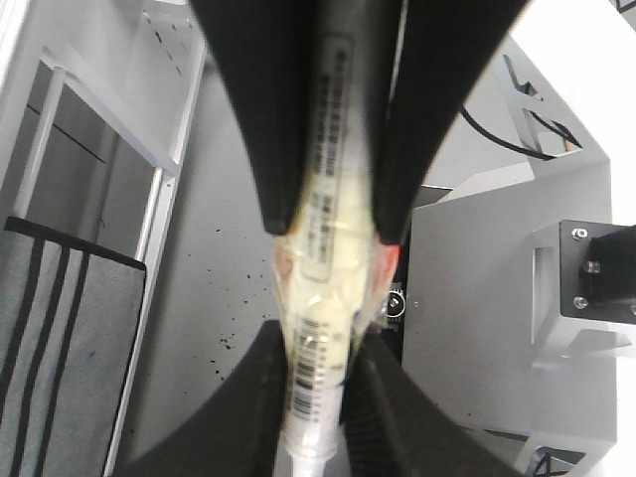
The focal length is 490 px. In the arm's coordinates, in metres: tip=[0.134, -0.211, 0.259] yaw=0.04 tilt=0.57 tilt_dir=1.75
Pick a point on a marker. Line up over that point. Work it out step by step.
Marker: pixel (323, 288)
Where the gripper would land: (316, 358)
Offset right in the image: about 0.003 m
Offset up in the image: about 0.015 m
Image right, in the arm's axes = (cos(yaw), sin(yaw)) = (cos(0.04), sin(0.04)) = (0.999, 0.040)
Image up, in the arm's axes = (-sin(yaw), cos(yaw)) = (-0.040, 0.999)
Move = offset right * image right + offset up * image up = 0.003 * (0.999, 0.040) + 0.015 * (-0.040, 0.999) = (0.002, 0.015) m
Goal = tip + move = (0.134, -0.211) + (0.002, 0.015) = (0.136, -0.196) m
Length of the move = sqrt(0.002^2 + 0.015^2) = 0.015 m
Lined up before moving (within 0.02 m)? 0.015 < 0.02, so yes
